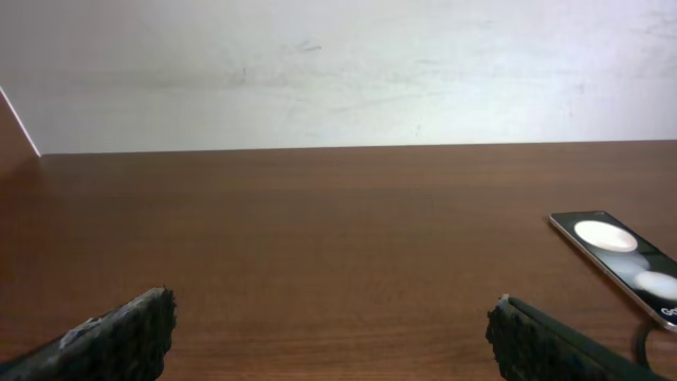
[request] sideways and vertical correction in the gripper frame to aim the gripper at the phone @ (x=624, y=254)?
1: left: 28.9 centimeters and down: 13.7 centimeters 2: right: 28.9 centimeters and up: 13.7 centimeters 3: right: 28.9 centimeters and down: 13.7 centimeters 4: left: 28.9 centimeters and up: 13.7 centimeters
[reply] 3
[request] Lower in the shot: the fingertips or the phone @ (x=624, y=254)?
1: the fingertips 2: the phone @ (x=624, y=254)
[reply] 1
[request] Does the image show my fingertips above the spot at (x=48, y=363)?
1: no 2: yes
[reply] 2
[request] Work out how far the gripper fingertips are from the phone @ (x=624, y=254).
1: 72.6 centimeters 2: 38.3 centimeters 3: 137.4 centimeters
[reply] 2
